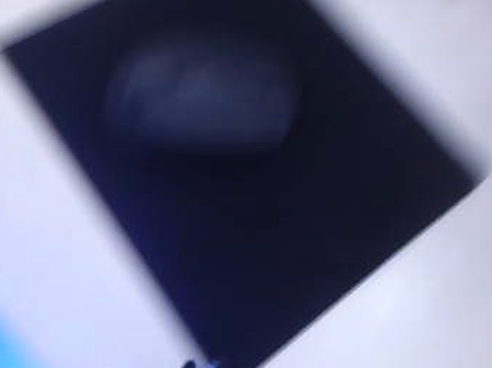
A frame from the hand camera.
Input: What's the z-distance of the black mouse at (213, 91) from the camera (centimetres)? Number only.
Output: 33.1
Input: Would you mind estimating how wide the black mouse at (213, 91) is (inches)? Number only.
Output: 3.9
